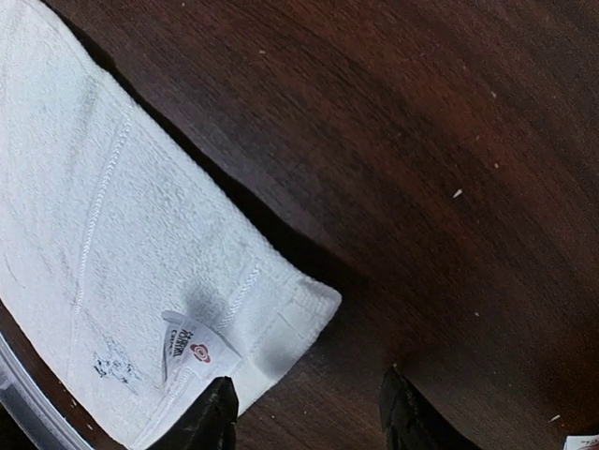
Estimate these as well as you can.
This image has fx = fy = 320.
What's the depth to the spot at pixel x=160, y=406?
approx. 14.4 centimetres
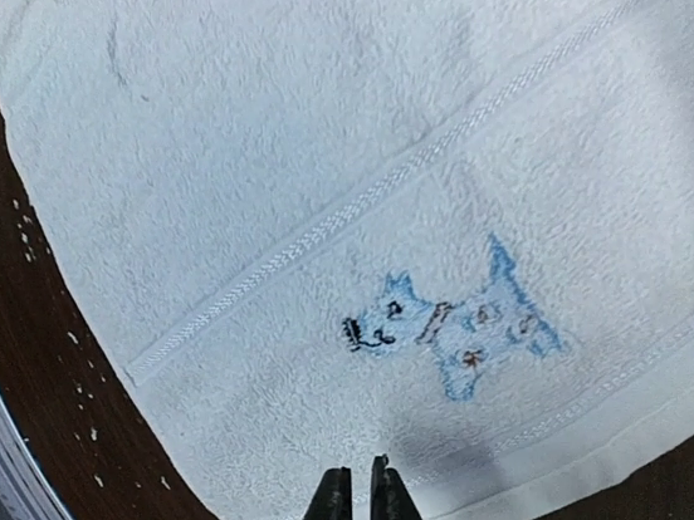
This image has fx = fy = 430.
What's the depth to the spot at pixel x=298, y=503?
approx. 12.3 centimetres
